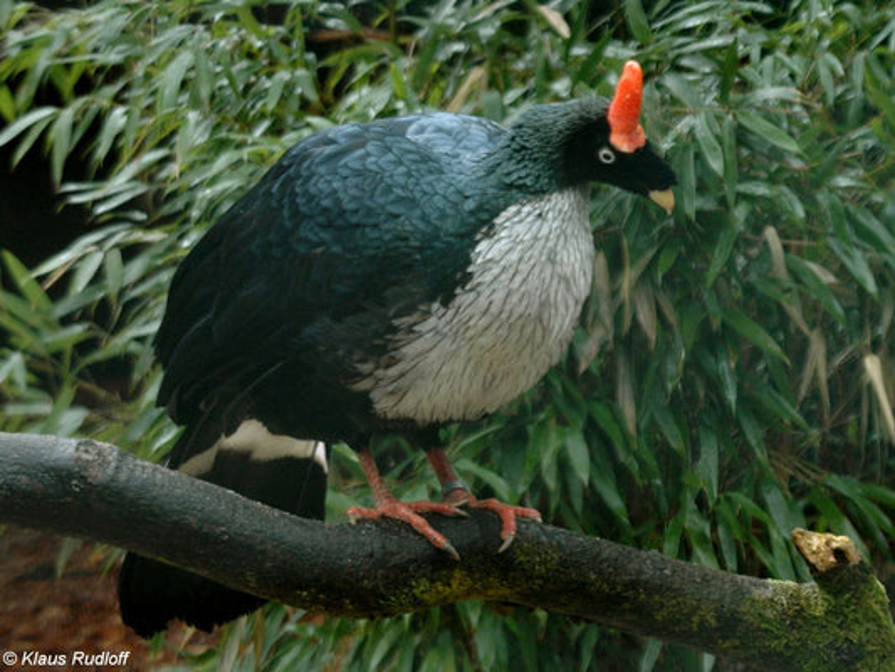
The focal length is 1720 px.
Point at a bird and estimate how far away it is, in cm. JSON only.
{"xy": [382, 308], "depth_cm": 139.6}
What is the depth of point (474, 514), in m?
1.461
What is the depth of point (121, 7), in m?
1.943
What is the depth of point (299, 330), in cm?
143.2
